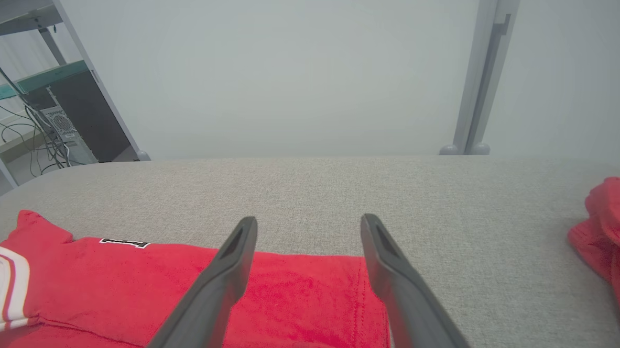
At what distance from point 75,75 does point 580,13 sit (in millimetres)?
1820

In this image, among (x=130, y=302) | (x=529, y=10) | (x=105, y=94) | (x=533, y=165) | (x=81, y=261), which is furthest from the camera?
(x=105, y=94)

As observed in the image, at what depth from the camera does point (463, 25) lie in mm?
525

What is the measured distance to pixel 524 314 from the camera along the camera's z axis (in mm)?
166

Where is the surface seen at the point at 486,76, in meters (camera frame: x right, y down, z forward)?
(0.365, -0.202, 0.556)

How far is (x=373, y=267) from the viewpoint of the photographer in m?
0.089

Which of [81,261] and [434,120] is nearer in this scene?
[81,261]

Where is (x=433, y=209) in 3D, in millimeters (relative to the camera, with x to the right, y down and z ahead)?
(126, 37, 265)

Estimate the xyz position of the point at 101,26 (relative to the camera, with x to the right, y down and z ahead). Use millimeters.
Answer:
(-543, -385, 679)

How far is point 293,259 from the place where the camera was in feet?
0.693

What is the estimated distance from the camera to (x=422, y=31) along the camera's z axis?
54.5 cm

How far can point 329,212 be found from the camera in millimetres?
278

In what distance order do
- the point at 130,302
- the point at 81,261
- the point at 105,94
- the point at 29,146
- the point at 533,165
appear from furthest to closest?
the point at 29,146
the point at 105,94
the point at 533,165
the point at 81,261
the point at 130,302

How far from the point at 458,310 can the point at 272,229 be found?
175mm

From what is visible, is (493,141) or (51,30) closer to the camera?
(493,141)

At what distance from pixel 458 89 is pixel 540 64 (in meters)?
0.149

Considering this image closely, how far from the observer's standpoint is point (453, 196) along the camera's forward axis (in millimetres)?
281

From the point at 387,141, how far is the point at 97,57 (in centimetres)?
83.2

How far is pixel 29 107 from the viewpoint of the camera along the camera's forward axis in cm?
108.8

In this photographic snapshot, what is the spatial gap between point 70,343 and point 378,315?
0.748ft

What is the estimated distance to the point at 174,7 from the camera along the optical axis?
0.621 meters

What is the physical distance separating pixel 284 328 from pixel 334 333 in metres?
0.033

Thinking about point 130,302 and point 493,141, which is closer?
point 130,302
